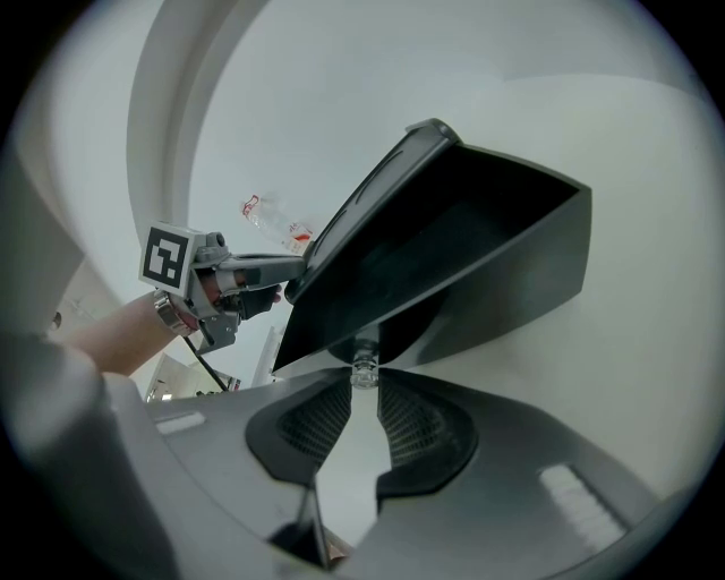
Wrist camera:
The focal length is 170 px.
* **the surface at <346, 129> observed depth (inches):** 12.6
* **the surface at <238, 308> depth (from camera) (inches):** 8.0
* **camera range to the surface at <407, 137> (inches):** 6.7
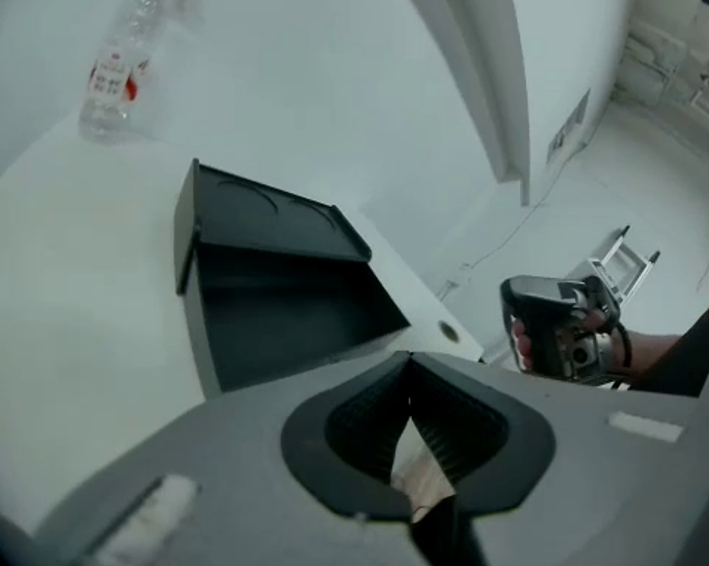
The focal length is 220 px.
* **the box at <275, 280> observed depth (inches):** 11.1
* **the surface at <540, 88> depth (from camera) (inches):** 16.8
* **camera range to the surface at <506, 146> (inches):** 34.5
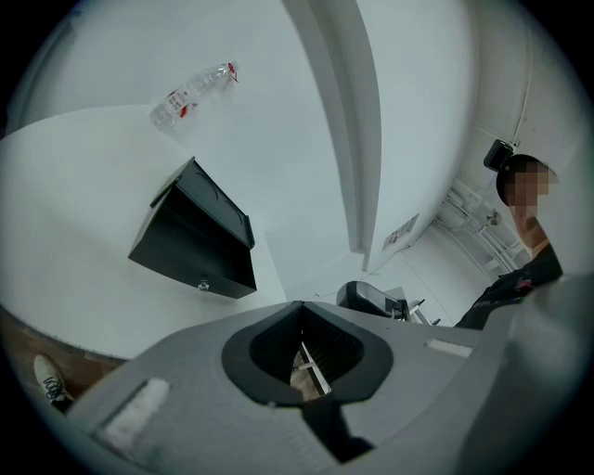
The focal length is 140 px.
* **the surface at <331, 209> observed depth (inches):** 36.0
* **the small knob at <202, 286> depth (from camera) (inches):** 8.1
* **camera range to the surface at <270, 143> (inches):** 19.7
